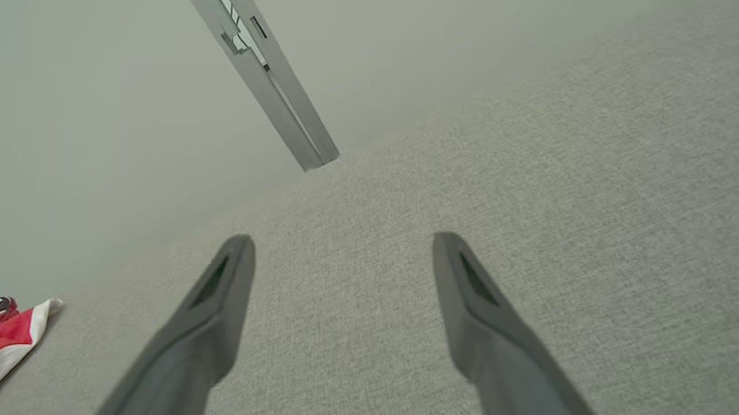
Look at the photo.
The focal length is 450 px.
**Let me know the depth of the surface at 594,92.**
349 mm

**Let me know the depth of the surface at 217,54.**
679 mm

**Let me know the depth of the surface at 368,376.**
235 mm

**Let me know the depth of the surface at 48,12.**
618 mm

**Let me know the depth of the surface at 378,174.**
392 mm

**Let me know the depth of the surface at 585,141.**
305 mm

